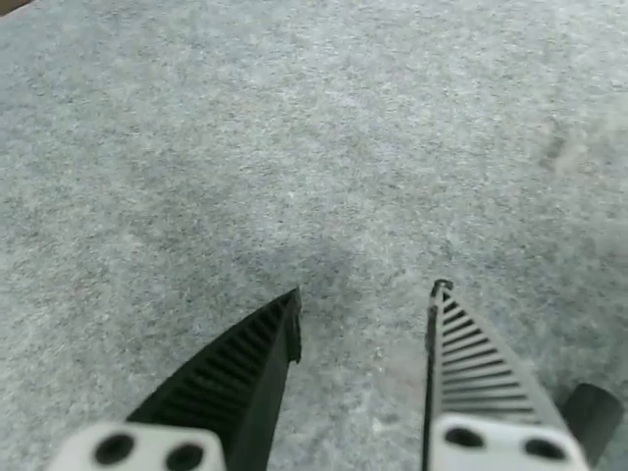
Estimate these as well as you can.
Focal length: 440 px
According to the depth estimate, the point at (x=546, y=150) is 26.7 centimeters from the camera.
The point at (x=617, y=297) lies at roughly 21.3 centimeters from the camera.
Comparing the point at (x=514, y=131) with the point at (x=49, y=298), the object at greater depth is the point at (x=514, y=131).
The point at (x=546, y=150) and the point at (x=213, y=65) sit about 22.4 centimeters from each other.
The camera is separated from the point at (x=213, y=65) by 30.9 centimeters.
